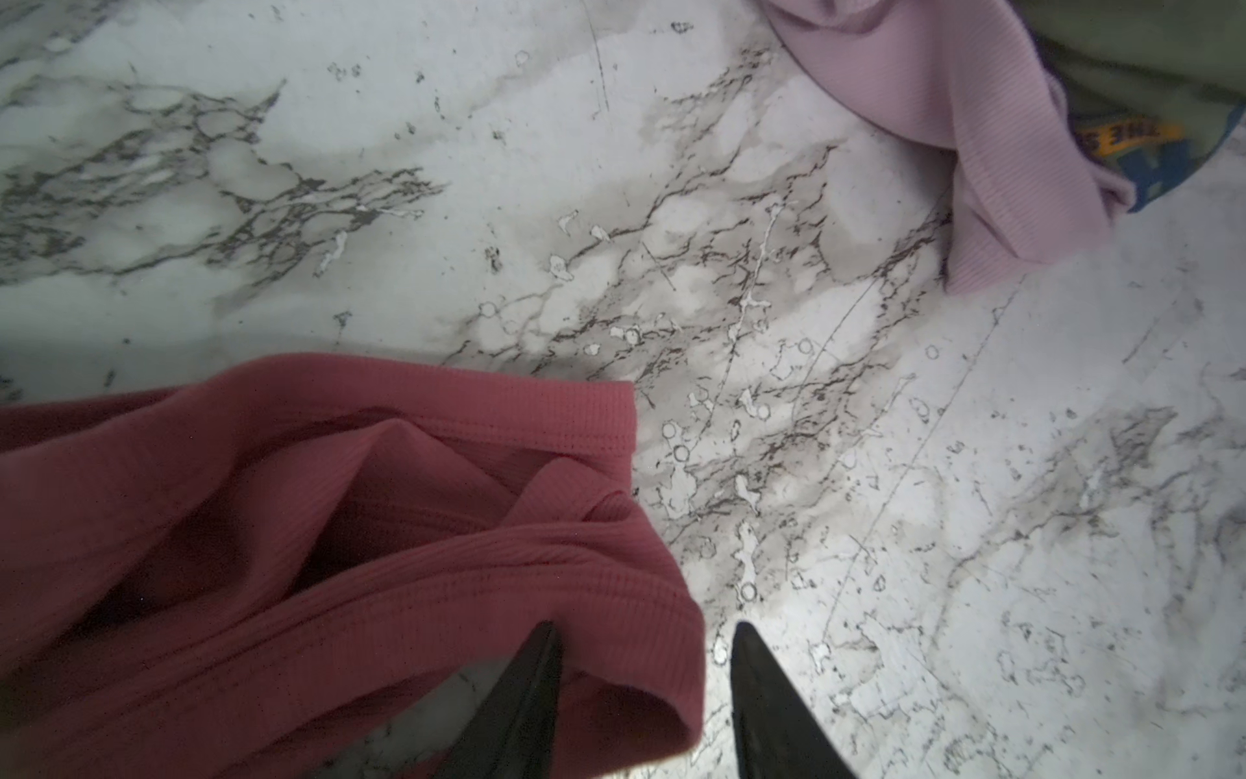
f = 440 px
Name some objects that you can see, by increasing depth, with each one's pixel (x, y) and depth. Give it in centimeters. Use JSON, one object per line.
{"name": "red ribbed garment", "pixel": [252, 568], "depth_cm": 9.2}
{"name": "pink ribbed garment", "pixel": [968, 77], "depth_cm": 13.9}

